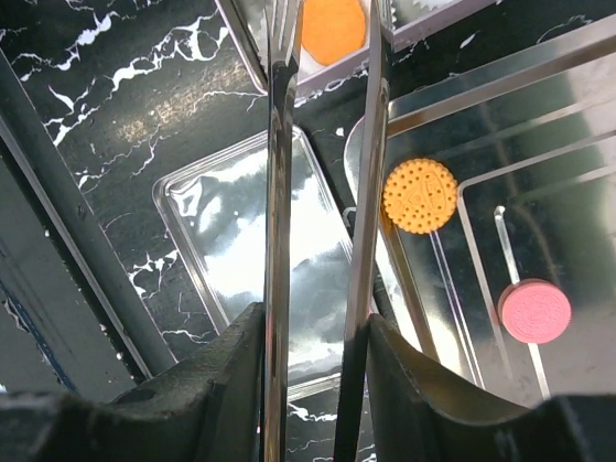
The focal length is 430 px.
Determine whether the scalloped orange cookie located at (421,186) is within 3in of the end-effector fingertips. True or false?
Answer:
false
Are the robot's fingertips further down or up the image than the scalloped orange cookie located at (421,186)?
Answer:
down
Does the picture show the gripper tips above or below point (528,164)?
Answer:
below
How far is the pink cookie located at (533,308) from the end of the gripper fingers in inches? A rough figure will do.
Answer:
8in
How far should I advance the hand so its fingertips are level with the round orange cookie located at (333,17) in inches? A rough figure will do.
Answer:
8in
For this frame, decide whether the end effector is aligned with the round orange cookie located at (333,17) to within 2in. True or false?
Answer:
true
